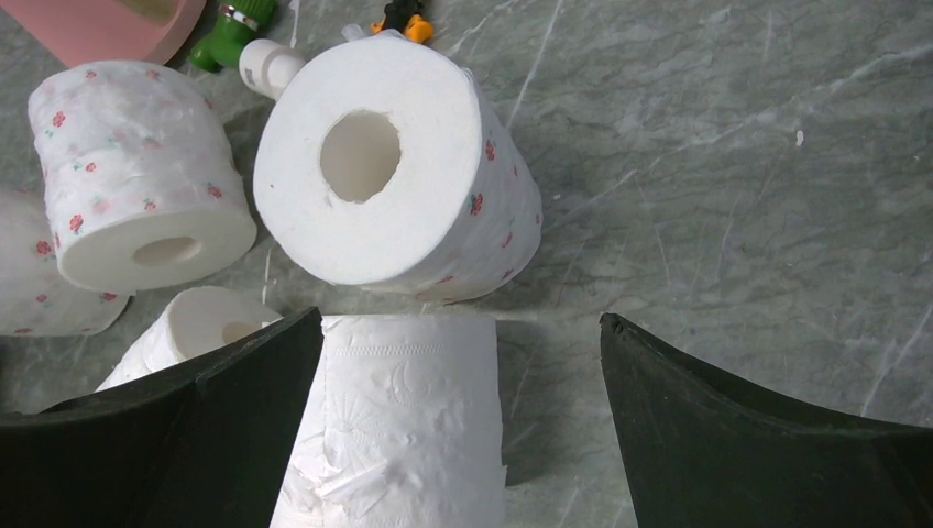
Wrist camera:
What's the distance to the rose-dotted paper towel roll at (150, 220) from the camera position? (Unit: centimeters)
27.3 cm

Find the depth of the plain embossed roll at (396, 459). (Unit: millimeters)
190 mm

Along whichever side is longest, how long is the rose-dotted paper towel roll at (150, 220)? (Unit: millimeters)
151 mm

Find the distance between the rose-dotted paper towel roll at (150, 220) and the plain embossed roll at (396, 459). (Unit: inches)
8.1 in

